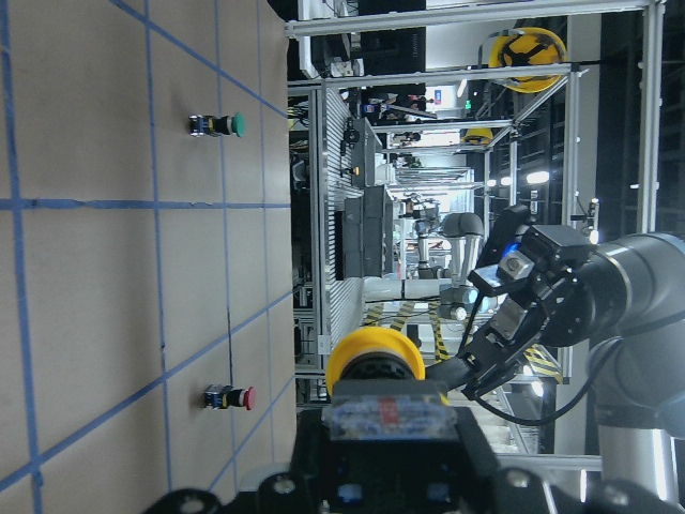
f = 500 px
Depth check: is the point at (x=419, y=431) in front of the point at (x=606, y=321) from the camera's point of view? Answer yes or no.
yes

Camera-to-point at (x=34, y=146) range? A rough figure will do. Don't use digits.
four hundred sixty-two millimetres

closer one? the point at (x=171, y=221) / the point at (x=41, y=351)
the point at (x=41, y=351)

